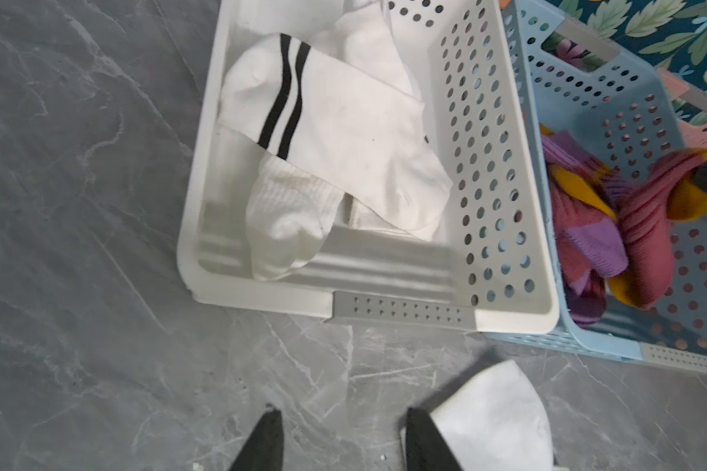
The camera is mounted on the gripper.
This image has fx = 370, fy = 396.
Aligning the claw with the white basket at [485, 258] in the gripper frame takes 0.098 meters right and 0.060 meters down.
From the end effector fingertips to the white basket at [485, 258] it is 0.204 meters.
